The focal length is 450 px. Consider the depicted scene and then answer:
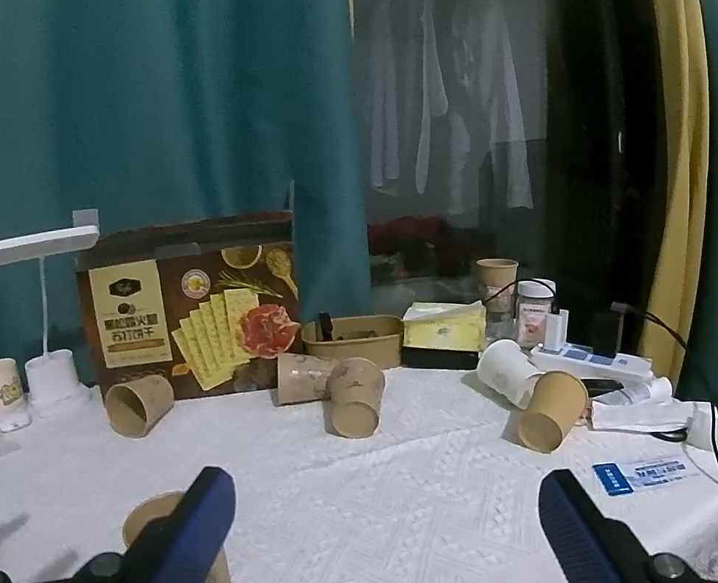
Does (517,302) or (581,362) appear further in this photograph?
(517,302)

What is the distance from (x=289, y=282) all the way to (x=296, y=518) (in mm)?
348

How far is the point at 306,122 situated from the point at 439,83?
2.141 ft

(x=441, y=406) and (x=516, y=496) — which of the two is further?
(x=441, y=406)

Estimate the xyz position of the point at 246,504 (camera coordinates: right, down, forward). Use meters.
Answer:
(-0.114, 0.206, 0.396)

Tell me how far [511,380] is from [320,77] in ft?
1.71

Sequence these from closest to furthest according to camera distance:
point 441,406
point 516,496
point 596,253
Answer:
1. point 516,496
2. point 441,406
3. point 596,253

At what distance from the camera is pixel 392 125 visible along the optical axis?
1.07 meters

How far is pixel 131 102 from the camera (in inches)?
24.50

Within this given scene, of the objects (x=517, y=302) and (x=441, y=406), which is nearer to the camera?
(x=441, y=406)

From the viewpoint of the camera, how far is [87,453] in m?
0.48

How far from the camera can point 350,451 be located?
48.6 cm

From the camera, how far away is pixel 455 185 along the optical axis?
4.019 feet

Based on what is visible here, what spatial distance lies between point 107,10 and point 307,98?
40.1cm

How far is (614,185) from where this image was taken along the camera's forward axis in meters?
1.03

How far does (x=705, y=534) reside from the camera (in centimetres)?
28.8

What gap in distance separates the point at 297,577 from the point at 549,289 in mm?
598

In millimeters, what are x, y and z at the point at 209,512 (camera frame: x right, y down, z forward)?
(-36, 51, 93)

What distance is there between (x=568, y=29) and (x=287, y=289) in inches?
46.16

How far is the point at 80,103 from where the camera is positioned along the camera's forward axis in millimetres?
595

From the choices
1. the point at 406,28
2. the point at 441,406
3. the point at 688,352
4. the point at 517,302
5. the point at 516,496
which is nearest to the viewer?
the point at 516,496

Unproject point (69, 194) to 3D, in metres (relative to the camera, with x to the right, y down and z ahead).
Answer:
(-0.482, -0.176, 0.628)

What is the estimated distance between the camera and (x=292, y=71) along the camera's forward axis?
644 millimetres
